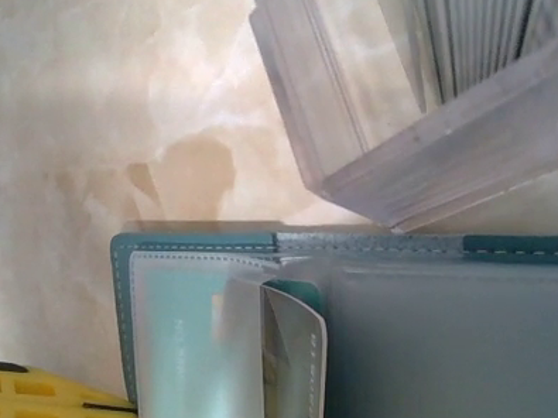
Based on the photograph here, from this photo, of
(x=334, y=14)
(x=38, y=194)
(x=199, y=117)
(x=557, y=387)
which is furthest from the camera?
(x=38, y=194)

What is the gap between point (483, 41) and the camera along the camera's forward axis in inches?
3.40

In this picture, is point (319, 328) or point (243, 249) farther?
point (243, 249)

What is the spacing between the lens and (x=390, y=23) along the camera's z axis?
10.5cm

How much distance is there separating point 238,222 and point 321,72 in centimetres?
3.9

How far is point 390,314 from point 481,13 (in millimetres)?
52

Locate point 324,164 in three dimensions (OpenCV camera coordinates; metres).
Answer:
(0.009, -0.009, 0.115)

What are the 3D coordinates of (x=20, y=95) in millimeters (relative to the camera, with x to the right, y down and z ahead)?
(-84, -36, 189)

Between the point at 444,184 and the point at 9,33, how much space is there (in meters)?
0.160

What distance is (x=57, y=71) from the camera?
17.5 centimetres

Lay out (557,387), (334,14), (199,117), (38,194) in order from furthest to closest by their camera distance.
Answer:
(38,194) → (199,117) → (334,14) → (557,387)

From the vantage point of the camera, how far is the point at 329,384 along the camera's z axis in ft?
0.356

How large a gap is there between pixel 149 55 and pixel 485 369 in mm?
111

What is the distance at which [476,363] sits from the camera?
0.090m

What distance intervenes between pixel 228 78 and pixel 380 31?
40 mm

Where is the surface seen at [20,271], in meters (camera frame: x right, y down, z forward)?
(-0.091, 0.022, 0.199)

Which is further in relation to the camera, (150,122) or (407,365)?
(150,122)

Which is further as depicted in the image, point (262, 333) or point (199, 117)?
point (199, 117)

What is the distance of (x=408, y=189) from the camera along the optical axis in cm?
9.4

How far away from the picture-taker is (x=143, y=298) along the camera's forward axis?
0.143 metres

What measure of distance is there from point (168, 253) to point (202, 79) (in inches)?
1.67

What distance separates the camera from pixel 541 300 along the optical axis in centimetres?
8.4

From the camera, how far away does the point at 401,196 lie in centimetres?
9.5
